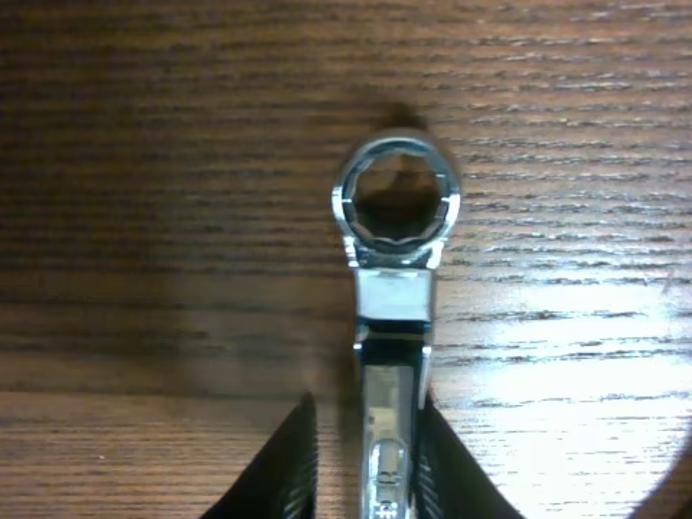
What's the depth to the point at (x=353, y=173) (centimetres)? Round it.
7 centimetres

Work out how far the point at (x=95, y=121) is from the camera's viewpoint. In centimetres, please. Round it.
8 centimetres

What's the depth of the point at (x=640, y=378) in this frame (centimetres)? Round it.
9 centimetres

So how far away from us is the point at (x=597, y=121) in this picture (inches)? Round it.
3 inches

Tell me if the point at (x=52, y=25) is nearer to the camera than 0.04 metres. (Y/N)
N

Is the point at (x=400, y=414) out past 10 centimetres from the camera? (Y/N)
N

